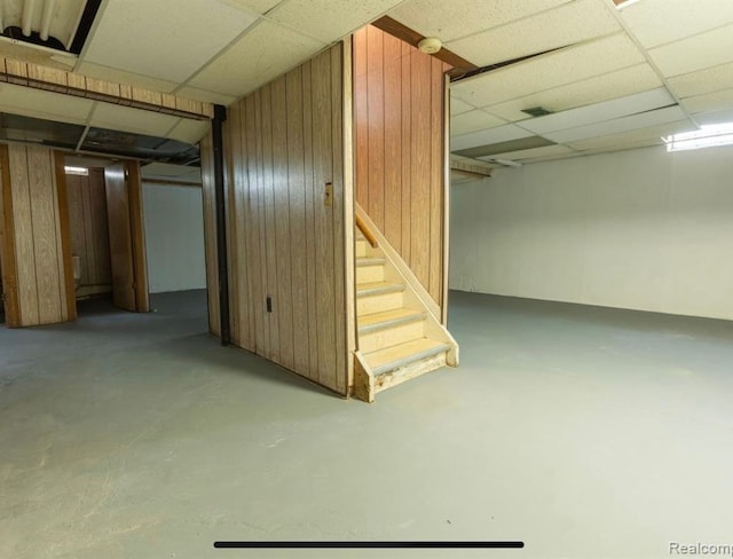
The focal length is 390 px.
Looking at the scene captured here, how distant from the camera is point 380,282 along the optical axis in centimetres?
380

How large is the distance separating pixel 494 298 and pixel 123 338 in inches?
224

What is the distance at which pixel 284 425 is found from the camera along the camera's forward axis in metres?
2.31

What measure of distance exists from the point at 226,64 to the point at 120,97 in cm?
106

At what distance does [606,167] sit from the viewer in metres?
6.04

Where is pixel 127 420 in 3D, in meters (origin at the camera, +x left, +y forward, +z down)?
(1.44, 2.38, 0.85)

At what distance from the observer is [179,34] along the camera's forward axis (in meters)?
2.32

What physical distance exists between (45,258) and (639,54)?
6.65 meters

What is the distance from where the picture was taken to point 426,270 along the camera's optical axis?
3568 millimetres

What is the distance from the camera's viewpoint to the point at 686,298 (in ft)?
17.7

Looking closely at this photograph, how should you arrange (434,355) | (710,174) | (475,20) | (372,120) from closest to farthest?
1. (475,20)
2. (434,355)
3. (372,120)
4. (710,174)

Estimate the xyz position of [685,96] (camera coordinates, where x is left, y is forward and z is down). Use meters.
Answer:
(-2.94, 3.64, -1.69)

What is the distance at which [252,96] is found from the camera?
342 centimetres

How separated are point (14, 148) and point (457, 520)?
6.24 m

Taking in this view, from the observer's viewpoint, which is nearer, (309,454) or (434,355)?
(309,454)

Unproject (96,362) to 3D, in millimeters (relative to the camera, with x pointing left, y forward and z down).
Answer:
(2390, 3500, 736)

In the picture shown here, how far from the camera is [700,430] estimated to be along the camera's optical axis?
2225 millimetres

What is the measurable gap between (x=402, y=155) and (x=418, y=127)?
28 centimetres

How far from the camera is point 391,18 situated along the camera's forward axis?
2363 mm

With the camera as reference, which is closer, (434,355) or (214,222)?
(434,355)

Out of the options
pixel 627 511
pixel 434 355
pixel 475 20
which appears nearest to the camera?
pixel 627 511

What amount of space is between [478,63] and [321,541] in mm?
3171
